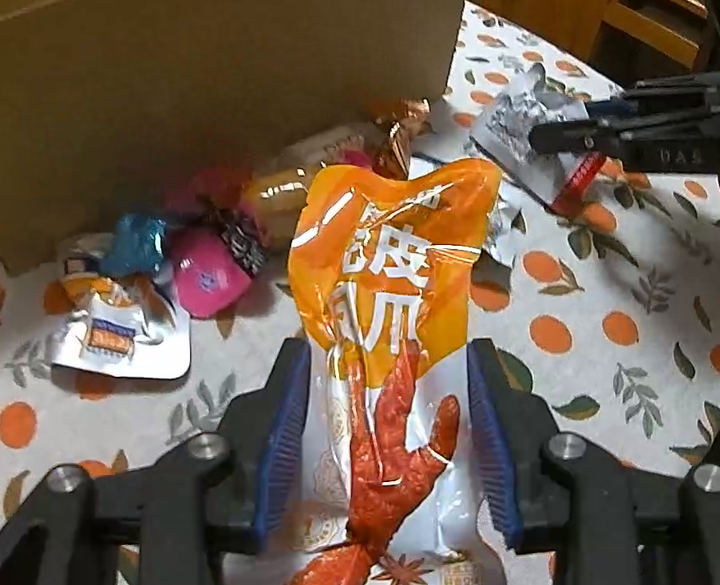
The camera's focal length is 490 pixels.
Q1. Let me know the depth of the white-orange pouch at (117, 335).
(1) 6 centimetres
(2) 18 centimetres
(3) 31 centimetres
(4) 10 centimetres
A1. (2) 18 centimetres

Q2. i need the depth for the open cardboard box at (189, 72)
(1) 11 centimetres
(2) 19 centimetres
A2. (2) 19 centimetres

Q3. quick check: the orange chicken-feet snack bag at (397, 303) or the spot at (677, 35) closer to cam?
(1) the spot at (677, 35)
(2) the orange chicken-feet snack bag at (397, 303)
A3. (2) the orange chicken-feet snack bag at (397, 303)

Q4. Depth order question: does the spot at (626, 53) come after the spot at (352, 59) going away from the camera?
(1) Yes
(2) No
A4. (1) Yes

Q5. what is distance of the spot at (668, 400) to the camera
(1) 12 centimetres
(2) 5 centimetres
(3) 8 centimetres
(4) 19 centimetres
A5. (4) 19 centimetres

